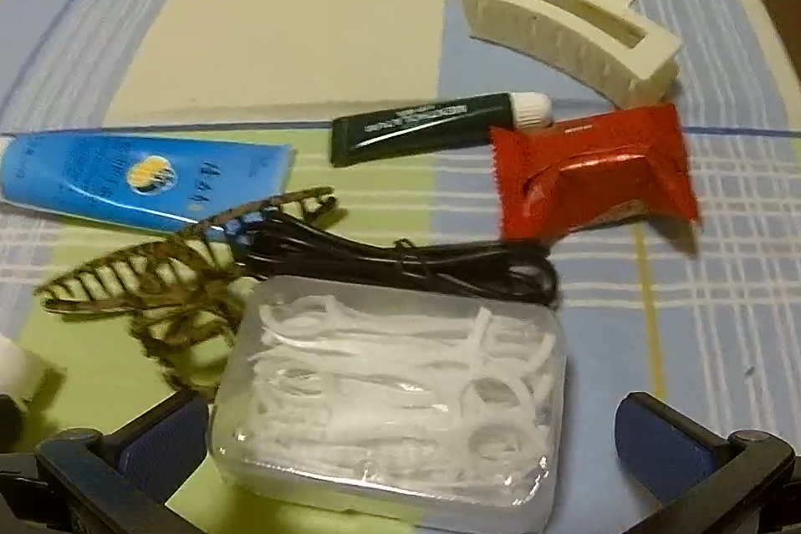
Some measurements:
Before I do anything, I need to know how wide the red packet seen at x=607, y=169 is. 1.4 in.
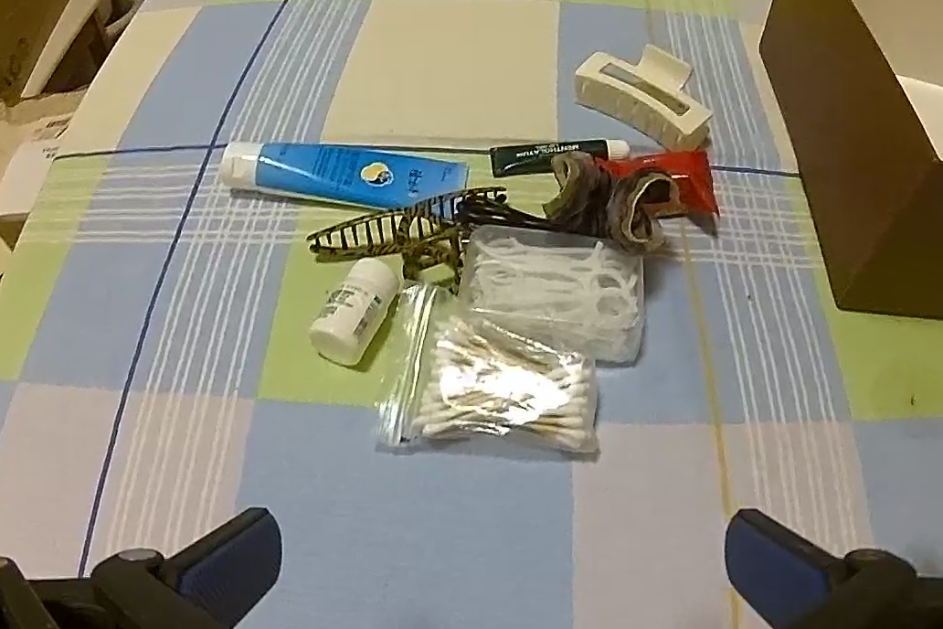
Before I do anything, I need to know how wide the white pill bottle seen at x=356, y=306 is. 1.1 in.
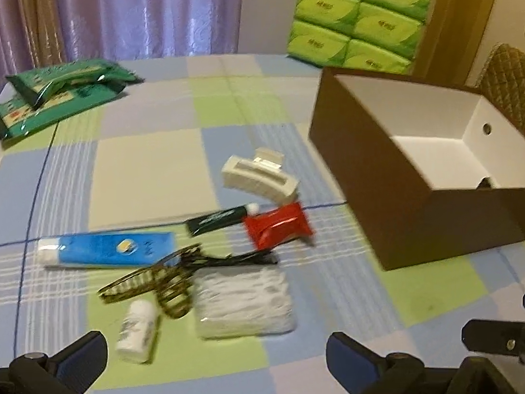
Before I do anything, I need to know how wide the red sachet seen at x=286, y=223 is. 1.3 in.
